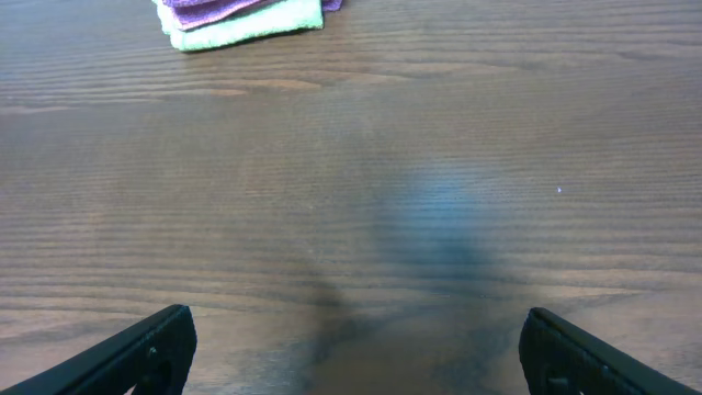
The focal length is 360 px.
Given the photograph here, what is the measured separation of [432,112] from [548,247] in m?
0.123

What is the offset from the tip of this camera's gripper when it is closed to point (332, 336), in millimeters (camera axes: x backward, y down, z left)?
(-89, 38, 10)

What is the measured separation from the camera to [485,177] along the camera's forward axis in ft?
0.751

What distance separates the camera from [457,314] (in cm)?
18.5

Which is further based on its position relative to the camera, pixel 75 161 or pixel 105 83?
pixel 105 83

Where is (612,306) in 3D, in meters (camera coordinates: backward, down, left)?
(-0.180, 0.055, -0.132)

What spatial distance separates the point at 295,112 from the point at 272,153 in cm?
4.2

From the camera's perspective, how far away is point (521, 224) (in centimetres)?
20.9

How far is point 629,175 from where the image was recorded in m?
0.220

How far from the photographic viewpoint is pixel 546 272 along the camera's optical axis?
0.630 ft

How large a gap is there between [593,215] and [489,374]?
0.371ft

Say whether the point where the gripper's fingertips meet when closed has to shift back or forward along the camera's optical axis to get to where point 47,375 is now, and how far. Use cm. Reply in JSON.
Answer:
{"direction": "back", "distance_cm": 3.6}

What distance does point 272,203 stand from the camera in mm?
232

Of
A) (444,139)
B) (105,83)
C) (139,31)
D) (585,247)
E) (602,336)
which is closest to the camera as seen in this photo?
(602,336)

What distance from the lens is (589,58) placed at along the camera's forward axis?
28.0 cm

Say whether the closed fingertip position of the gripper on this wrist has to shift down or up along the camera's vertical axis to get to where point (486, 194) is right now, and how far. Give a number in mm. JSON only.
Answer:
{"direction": "up", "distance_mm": 36}

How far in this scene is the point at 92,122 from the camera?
11.54 inches

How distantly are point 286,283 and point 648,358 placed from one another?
182 mm

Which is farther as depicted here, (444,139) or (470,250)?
(444,139)

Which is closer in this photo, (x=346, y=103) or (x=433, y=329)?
(x=433, y=329)

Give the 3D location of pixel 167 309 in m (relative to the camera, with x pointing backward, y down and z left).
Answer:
(-0.088, 0.028, 0.046)

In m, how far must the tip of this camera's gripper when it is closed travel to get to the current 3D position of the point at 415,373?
0.097

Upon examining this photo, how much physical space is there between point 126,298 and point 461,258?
0.638ft

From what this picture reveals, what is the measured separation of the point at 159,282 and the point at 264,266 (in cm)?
6.4

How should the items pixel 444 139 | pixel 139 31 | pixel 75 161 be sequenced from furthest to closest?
pixel 139 31
pixel 75 161
pixel 444 139

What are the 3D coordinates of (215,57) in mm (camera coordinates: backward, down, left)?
(-325, -129, 127)

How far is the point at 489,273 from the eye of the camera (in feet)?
0.639
